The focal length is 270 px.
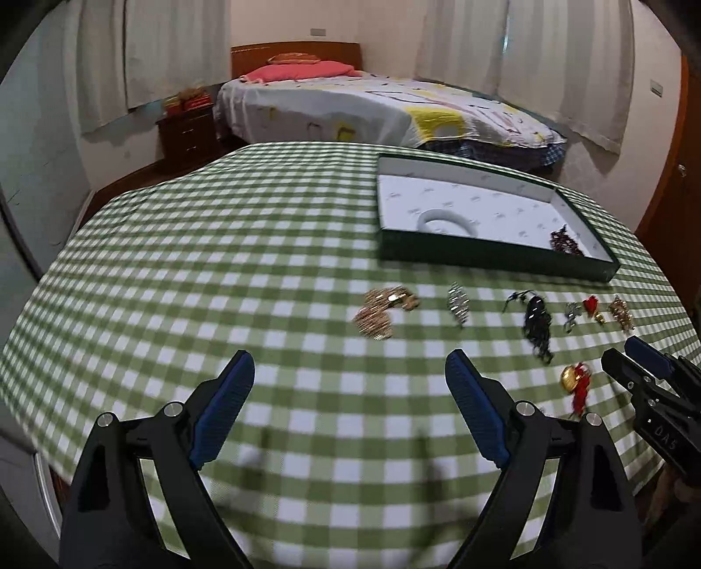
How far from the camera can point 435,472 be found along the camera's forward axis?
12.3 centimetres

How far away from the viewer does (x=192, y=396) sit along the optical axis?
0.247ft

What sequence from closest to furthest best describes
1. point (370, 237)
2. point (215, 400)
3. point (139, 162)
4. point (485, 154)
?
point (215, 400), point (370, 237), point (485, 154), point (139, 162)

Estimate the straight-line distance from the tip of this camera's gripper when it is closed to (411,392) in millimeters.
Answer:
61

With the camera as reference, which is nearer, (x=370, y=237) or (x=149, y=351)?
(x=149, y=351)

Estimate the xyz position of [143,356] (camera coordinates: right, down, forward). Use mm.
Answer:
(-166, 59, 163)

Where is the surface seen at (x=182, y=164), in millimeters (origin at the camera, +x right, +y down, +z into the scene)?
(-1306, -914, 1657)

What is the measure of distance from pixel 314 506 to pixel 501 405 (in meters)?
0.113

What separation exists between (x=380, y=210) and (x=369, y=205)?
0.072 metres

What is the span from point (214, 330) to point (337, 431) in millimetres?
119

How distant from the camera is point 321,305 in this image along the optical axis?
0.209m

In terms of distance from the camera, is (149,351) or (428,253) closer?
(149,351)

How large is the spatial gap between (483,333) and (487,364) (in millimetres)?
28

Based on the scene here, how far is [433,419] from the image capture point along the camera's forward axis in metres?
0.147

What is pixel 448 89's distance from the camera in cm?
142.2

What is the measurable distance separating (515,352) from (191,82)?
250.9 centimetres

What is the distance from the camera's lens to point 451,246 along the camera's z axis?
0.228 metres

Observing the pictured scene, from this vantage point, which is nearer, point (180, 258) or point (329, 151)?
point (180, 258)

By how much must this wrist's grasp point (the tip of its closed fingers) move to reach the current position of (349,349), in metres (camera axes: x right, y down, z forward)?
(-0.001, 0.012, 0.052)

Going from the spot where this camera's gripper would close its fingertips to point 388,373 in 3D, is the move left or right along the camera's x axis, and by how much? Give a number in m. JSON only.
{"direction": "right", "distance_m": 0.025}

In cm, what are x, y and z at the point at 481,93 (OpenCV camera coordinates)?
(91.4, -131.8, 138.1)

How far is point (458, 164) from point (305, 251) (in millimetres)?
282

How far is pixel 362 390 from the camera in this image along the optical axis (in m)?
0.162

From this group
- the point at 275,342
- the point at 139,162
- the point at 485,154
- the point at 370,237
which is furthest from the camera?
the point at 139,162

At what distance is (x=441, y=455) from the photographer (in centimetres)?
13.0

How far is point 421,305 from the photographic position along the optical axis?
21.3 centimetres

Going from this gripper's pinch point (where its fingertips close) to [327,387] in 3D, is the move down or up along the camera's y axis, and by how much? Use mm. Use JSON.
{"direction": "down", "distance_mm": 32}
